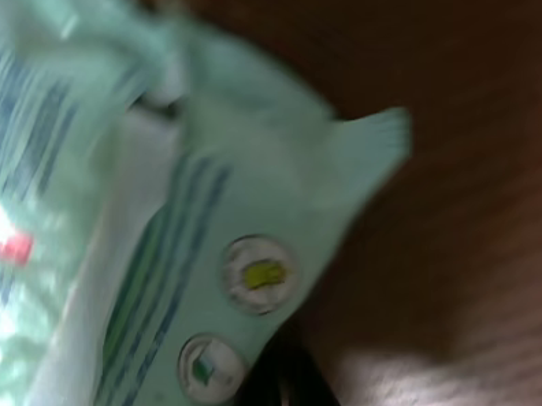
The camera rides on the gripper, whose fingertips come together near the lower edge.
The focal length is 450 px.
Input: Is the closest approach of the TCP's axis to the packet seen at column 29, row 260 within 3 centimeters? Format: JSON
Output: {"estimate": false}
